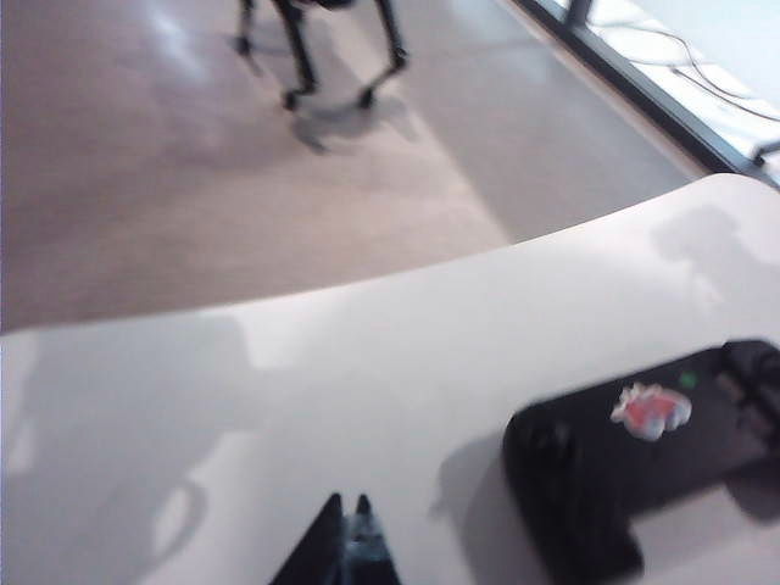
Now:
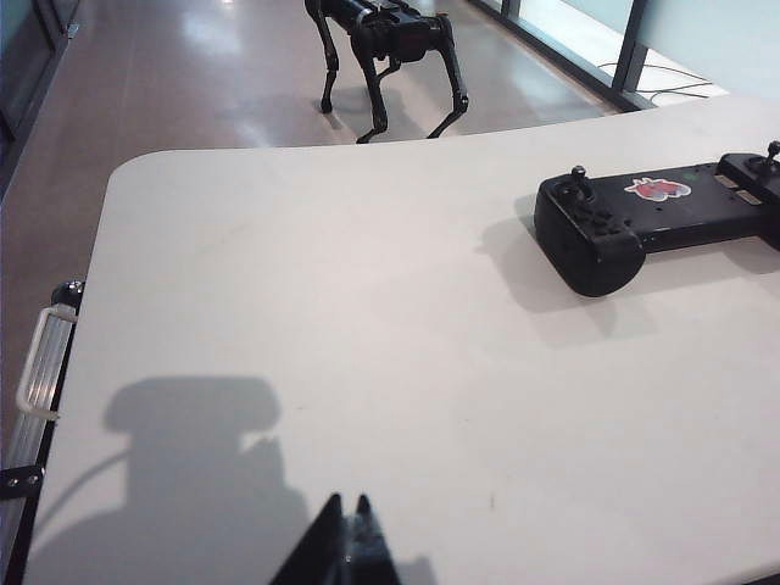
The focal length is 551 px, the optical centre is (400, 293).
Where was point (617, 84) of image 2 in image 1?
[566, 17]
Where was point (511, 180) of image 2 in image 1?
[471, 359]
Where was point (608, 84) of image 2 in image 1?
[558, 18]
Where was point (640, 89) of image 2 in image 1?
[591, 22]
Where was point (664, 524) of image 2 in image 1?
out of view
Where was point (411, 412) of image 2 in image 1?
out of view
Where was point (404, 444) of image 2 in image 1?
out of view
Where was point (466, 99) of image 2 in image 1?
[406, 53]
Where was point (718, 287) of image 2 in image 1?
[719, 554]
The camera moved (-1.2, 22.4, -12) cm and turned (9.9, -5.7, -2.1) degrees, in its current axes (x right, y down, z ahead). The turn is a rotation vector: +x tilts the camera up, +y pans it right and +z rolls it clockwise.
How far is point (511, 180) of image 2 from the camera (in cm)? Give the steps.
Same point in image 1: (471, 359)
Lens distortion: small
Without the rotation = (471, 359) rotated by (-9.9, 5.7, 2.1) degrees = (527, 465)
Parallax in y = 465 − 180 = 285 px
Pixels from centre = 465 − 293 = 172 px
Depth = (focal length × move down − pixels from centre × move ahead) / parallax = (551 × 22.4 − 172 × (-12)) / 285 = (12342.4 − (-2064)) / 285 = 14406.4 / 285 = 50.5 cm
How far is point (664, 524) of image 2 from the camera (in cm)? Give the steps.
Same point in image 1: out of view, so can't triangulate
Estimated depth ≈ 26.9 cm
